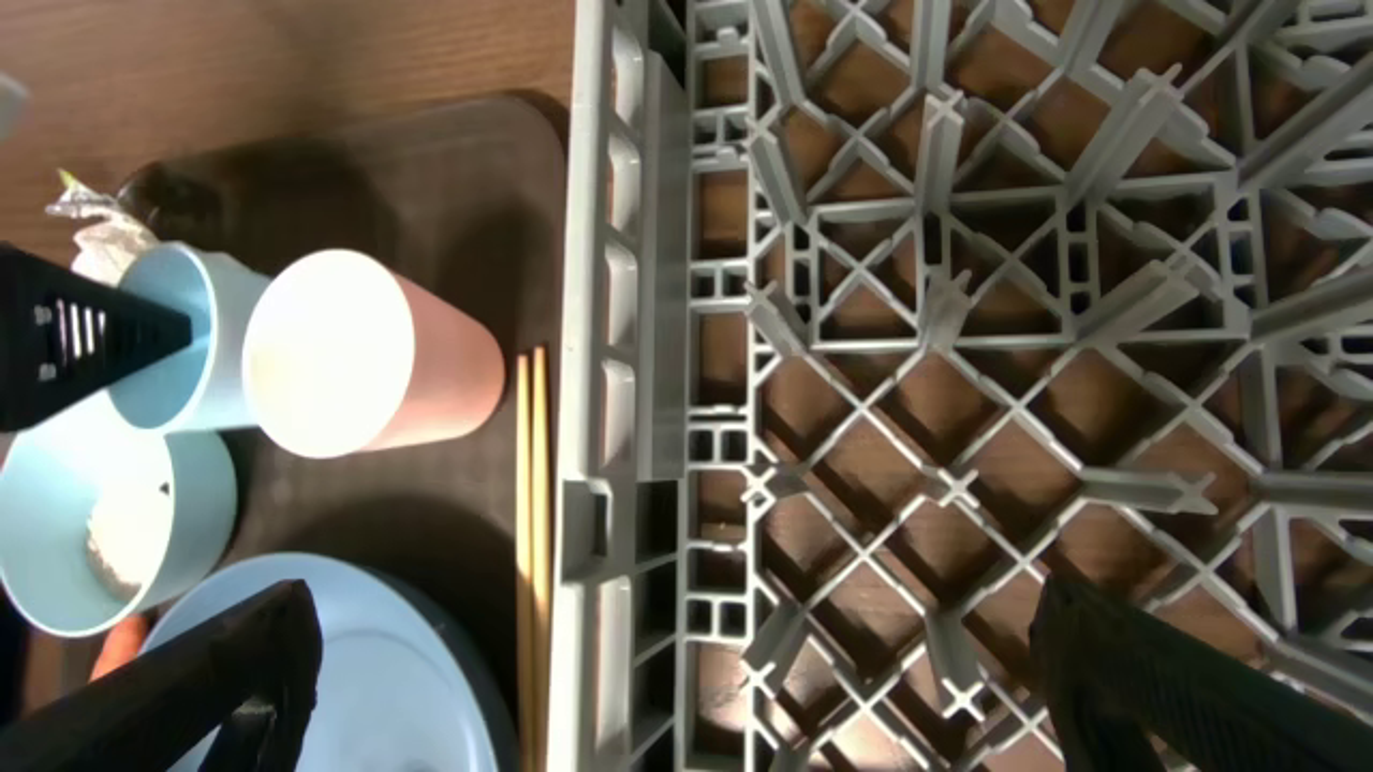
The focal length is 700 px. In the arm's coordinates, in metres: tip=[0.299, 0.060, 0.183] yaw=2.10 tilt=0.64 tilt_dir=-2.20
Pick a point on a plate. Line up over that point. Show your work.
Plate: at (412, 717)
Spot straight below the gripper: (821, 540)
Error right in the picture ≈ -0.186 m
Error up in the picture ≈ -0.085 m
Picture right, in the arm's axes = (cos(yaw), sin(yaw)) = (cos(2.10), sin(2.10)) = (-0.505, 0.863)
Picture up, in the arm's axes = (-sin(yaw), cos(yaw)) = (-0.863, -0.505)
Move = error right × picture right + error up × picture up = -0.186 × (-0.505, 0.863) + (-0.085) × (-0.863, -0.505) = (0.167, -0.118) m
Target = tip + move = (0.299, 0.060) + (0.167, -0.118) = (0.466, -0.058) m
Distance to move = √(0.167² + (-0.118)²) = 0.204 m
Already lined up (within 0.02 m)? 0.204 ≥ 0.02, so no
